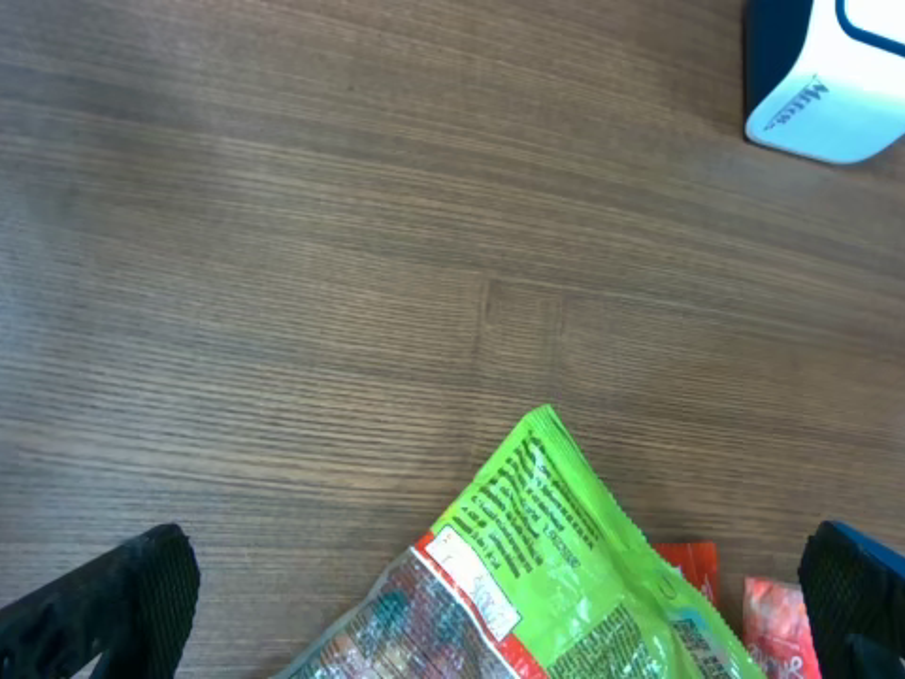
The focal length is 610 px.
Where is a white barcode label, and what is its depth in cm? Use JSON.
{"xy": [449, 549], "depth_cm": 21.6}
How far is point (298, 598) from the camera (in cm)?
22.4
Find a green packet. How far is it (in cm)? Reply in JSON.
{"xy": [532, 593], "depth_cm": 22.6}
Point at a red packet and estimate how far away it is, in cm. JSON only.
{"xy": [692, 557], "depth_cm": 27.1}
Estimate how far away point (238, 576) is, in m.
0.220
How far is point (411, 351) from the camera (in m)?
0.257
